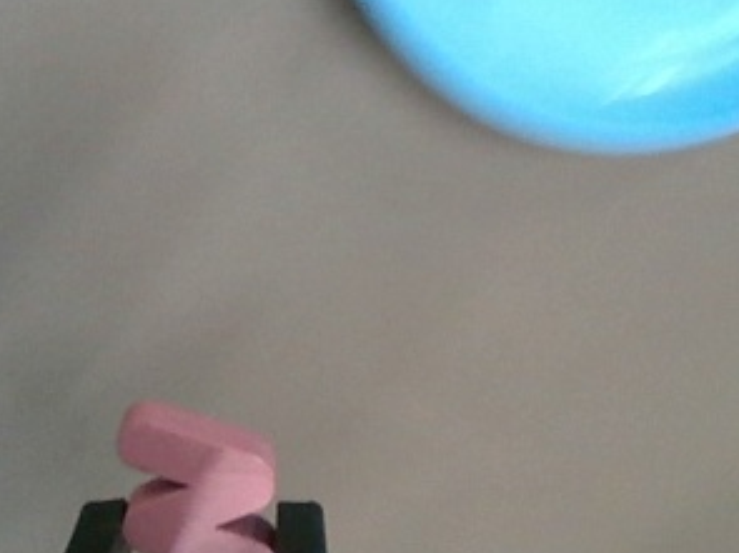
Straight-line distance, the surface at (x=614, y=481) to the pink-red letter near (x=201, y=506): 9.8 inches.
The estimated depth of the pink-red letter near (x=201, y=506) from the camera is 5.6 inches.
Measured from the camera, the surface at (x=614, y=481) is 14.3 inches away.
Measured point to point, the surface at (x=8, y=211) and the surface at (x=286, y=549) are 5.6 inches apart.
